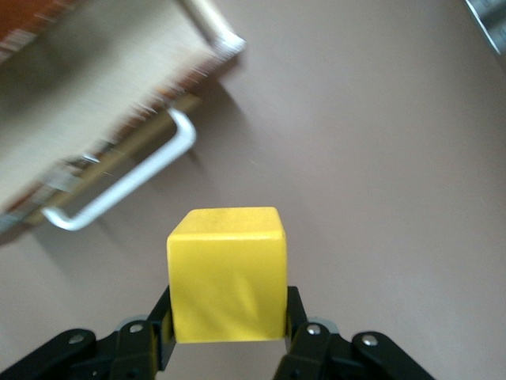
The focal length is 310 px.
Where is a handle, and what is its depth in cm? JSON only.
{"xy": [176, 146], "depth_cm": 29.2}
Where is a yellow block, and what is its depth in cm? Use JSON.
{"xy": [225, 252], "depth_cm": 12.4}
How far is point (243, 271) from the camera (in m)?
0.125
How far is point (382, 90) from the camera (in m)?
0.436
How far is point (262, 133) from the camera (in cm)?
44.1
